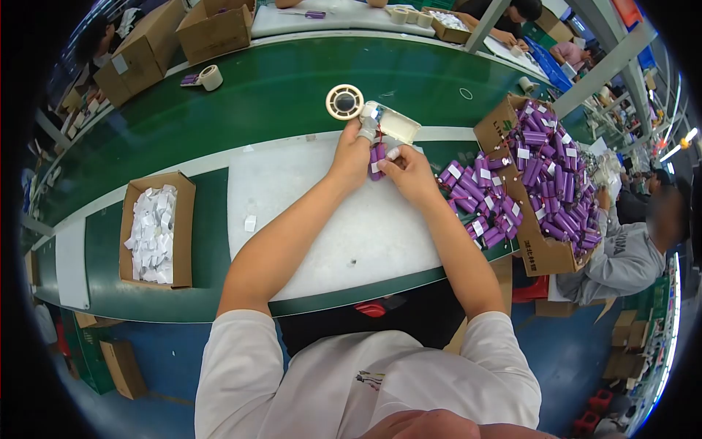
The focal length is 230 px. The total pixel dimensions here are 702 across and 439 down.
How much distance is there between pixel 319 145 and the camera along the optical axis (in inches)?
16.68

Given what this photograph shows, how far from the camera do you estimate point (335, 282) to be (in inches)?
14.35

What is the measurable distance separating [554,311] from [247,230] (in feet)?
7.167

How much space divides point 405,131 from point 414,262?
9.21 inches

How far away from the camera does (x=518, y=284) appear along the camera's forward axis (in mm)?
1339

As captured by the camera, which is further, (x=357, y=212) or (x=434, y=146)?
(x=434, y=146)

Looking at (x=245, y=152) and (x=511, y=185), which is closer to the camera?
(x=245, y=152)

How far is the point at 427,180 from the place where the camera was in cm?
35.6

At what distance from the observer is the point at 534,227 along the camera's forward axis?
0.395 meters

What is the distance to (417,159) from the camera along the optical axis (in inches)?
14.33

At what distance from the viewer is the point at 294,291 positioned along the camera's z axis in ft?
1.142

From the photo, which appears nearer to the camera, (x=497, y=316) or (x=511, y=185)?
(x=497, y=316)

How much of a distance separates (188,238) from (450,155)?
23.03 inches

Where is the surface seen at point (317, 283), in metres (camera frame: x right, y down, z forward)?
(-0.080, 0.112, 0.360)

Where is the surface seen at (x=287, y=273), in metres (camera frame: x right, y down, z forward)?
(-0.115, 0.083, 0.313)

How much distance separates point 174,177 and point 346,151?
0.314 metres

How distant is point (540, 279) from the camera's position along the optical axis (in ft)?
2.963

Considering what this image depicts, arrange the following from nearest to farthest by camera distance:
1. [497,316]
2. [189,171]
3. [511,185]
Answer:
[497,316] < [189,171] < [511,185]

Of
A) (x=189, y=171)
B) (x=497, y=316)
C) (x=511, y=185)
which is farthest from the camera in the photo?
(x=511, y=185)

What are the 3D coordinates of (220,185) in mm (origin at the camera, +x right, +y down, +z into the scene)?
(-279, -60, 366)

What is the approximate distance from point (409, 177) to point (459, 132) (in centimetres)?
27.0

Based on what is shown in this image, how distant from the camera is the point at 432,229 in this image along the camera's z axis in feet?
1.270

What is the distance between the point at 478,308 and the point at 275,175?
44.1 cm
